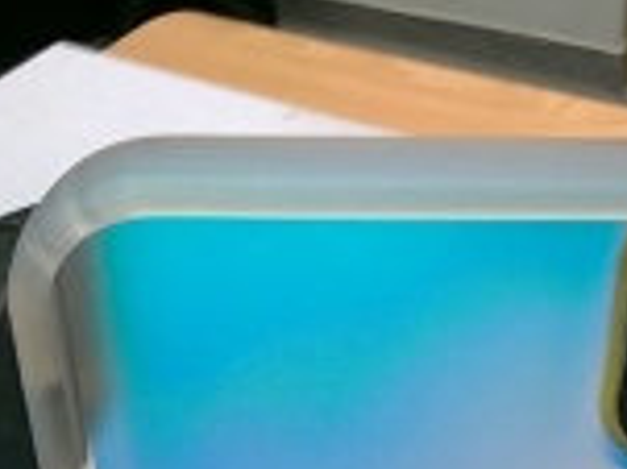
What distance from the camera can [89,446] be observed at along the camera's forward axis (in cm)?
7.7

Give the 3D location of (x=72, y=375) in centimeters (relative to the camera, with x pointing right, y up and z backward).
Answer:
(-1.9, -1.1, -7.2)

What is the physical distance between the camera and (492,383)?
75 millimetres

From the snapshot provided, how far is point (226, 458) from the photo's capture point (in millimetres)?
78

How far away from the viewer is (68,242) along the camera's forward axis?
65mm

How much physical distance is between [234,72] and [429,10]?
1217 mm

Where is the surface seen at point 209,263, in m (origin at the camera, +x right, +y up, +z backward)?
(-0.008, -0.002, -0.067)

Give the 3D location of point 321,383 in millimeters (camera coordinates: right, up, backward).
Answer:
(1, -12, -74)

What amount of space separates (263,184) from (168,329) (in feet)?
0.058

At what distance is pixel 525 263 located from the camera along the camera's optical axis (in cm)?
6.9

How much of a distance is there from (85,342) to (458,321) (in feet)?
0.096

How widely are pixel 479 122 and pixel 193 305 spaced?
0.434 meters

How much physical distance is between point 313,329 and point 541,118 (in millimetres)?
434

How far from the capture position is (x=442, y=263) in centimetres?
6.9

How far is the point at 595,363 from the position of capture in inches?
2.91

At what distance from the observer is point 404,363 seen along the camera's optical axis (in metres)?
0.073

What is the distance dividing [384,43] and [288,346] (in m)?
1.786

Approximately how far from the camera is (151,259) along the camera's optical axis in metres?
0.067
